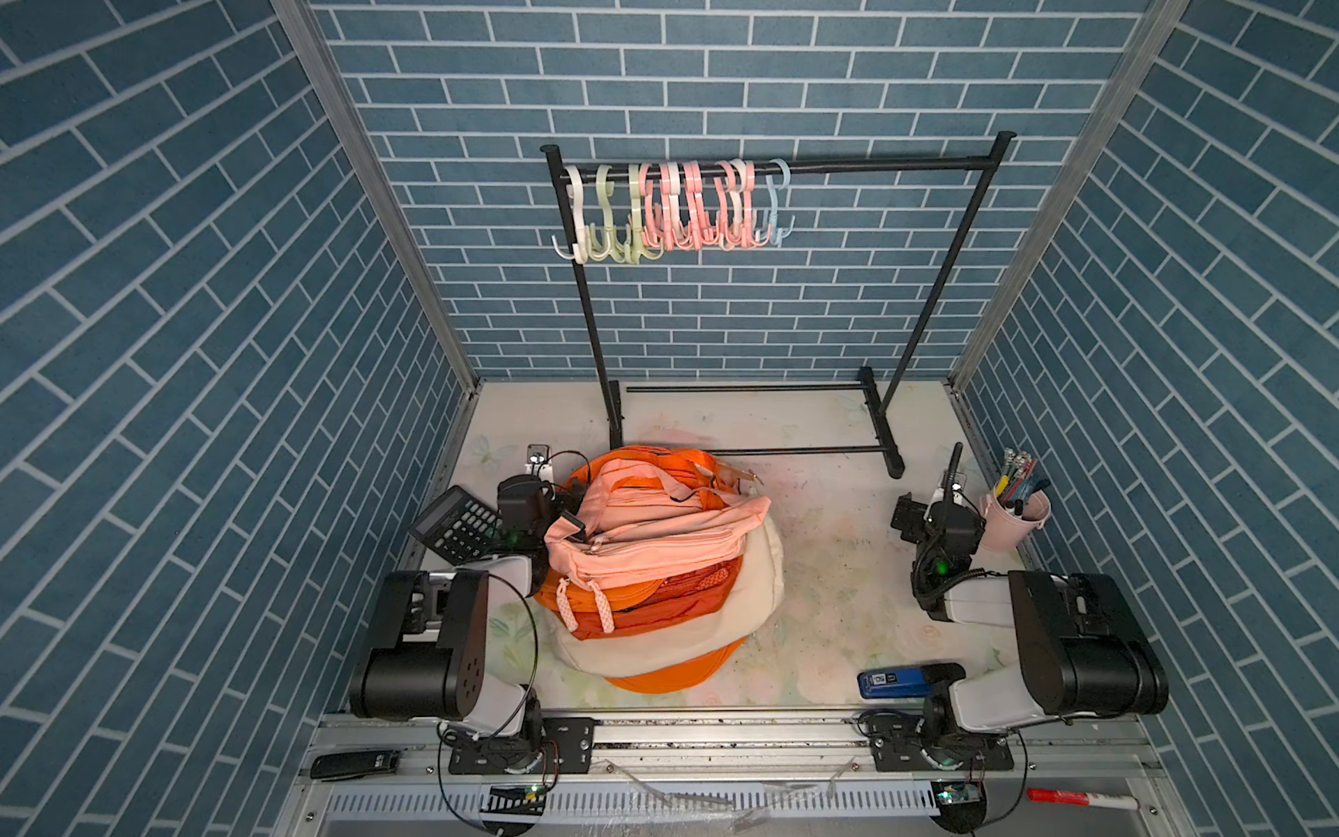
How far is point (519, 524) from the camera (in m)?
0.723
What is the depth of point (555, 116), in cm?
82.5
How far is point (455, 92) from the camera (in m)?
0.796
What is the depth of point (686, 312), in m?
1.116
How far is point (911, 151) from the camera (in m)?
0.862
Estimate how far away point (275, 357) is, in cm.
68.8
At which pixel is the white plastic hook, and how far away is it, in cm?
(578, 254), 72.4 cm
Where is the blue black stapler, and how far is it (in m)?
(925, 678), 0.775 m
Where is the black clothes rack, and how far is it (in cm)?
(611, 390), 122.1 cm
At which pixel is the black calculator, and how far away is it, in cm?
(462, 528), 95.6 cm
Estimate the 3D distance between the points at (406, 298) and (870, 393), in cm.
101.2
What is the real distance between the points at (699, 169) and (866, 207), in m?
0.400
